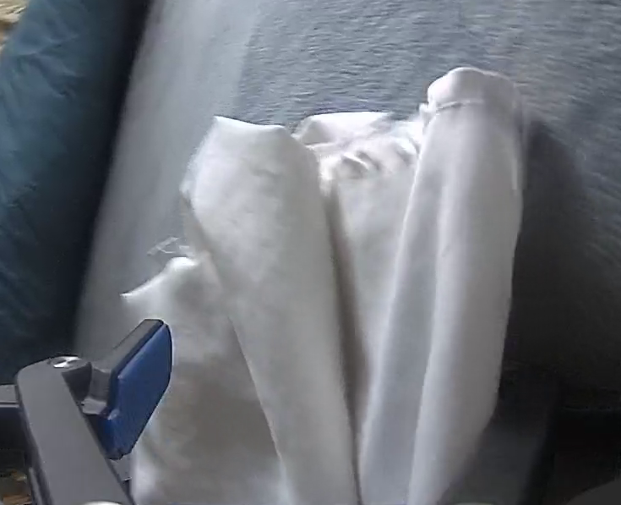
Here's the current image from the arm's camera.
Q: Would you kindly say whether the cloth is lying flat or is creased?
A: It is creased and bunched up.
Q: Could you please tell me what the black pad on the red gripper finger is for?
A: The pad is blue; the finger is dark grey.
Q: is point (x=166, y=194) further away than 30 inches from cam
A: No
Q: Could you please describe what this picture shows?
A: A gripper with a blue pad is next to a piece of pale fabric in front of a grey-blue fabric surface, with a dark teal fabric item on the left.
